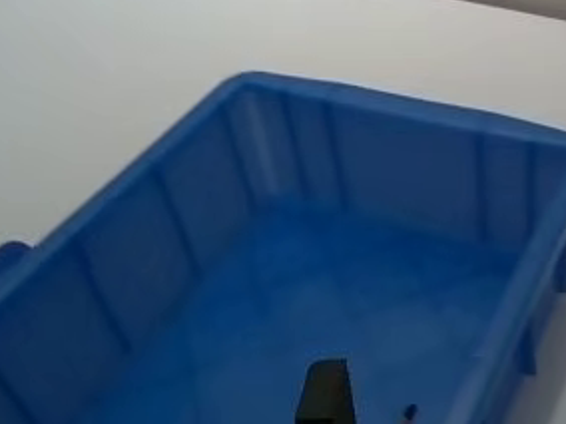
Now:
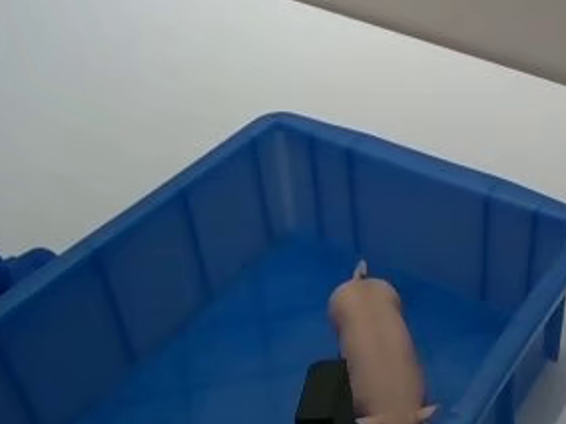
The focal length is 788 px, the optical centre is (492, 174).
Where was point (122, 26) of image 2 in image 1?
[68, 3]
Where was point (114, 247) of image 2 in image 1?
[90, 233]
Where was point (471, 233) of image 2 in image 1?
[465, 176]
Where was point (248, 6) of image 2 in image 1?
out of view
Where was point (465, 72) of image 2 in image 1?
[435, 11]
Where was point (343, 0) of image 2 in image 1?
out of view
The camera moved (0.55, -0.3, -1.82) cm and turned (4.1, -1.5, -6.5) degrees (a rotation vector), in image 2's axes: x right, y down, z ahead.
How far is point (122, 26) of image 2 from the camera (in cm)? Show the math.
Same point in image 1: (68, 3)
Lens distortion: small
Without the rotation = (68, 3) rotated by (-4.1, 1.5, 6.5) degrees = (118, 19)
Shift in y = 19 - 26 = -7 px, too small to triangulate
Depth by eye ~ 60.4 cm
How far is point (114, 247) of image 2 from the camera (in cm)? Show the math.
Same point in image 1: (90, 233)
Lens distortion: small
Without the rotation = (90, 233) rotated by (-4.1, 1.5, 6.5) degrees = (106, 244)
Shift in x = 106 - 114 = -8 px, too small to triangulate
Depth by eye ~ 31.1 cm
